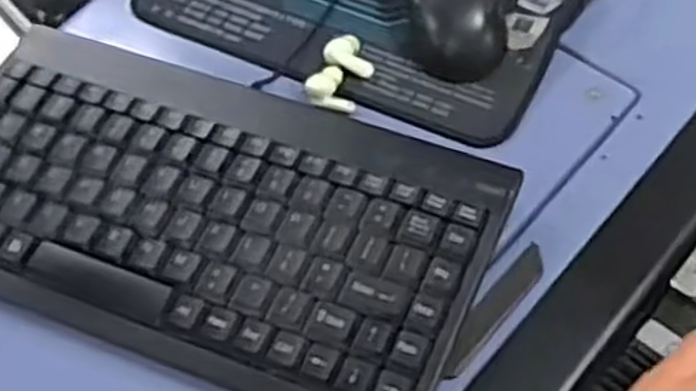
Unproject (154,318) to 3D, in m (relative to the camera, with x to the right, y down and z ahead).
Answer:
(-0.086, 0.055, 0.432)

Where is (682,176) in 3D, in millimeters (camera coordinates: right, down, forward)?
(176, -9, 465)

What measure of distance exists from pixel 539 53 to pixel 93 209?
0.830 feet

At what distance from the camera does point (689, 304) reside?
0.426 m

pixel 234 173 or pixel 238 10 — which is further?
pixel 238 10

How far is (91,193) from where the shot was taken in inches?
18.68

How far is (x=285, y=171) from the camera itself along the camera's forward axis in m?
0.464

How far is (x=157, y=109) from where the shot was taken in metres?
0.495

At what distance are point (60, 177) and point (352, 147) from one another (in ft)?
0.484

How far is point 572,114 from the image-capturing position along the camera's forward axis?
492mm

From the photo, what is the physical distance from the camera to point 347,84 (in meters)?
0.519

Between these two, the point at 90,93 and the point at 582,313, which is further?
the point at 90,93

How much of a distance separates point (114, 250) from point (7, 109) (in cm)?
11.3

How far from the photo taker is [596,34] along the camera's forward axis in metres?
0.517

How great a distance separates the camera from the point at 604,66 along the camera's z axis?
1.658 feet

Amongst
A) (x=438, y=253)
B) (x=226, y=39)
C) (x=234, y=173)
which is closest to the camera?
(x=438, y=253)

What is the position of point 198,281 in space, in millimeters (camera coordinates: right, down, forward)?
(-68, 39, 440)

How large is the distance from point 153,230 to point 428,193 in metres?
0.133

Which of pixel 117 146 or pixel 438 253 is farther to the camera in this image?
pixel 117 146

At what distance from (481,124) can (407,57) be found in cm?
6.6

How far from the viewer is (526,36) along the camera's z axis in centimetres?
52.0

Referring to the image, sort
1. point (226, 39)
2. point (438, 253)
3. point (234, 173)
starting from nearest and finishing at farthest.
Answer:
point (438, 253), point (234, 173), point (226, 39)

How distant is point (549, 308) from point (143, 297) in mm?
189
